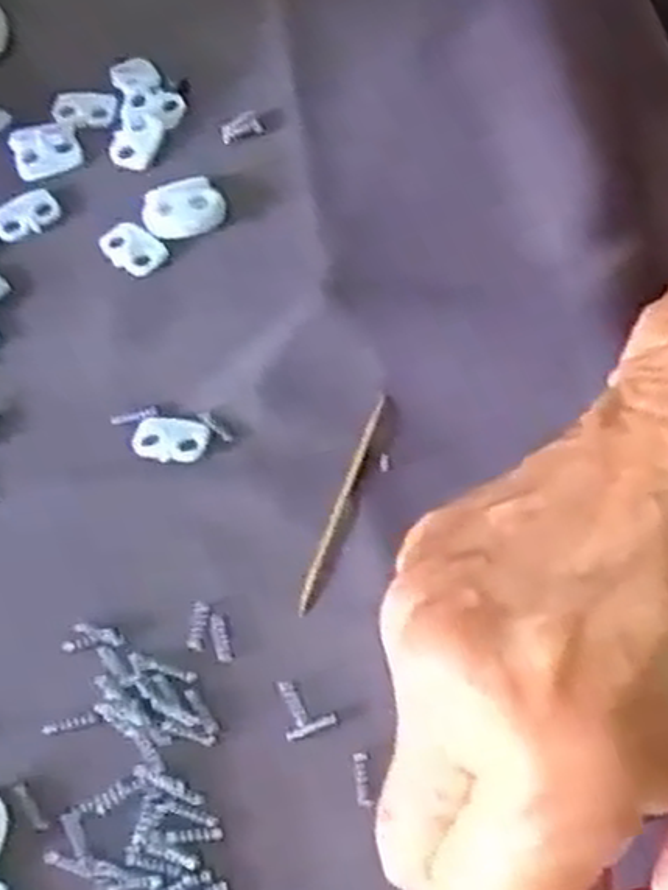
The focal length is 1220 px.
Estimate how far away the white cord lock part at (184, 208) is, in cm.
34.1
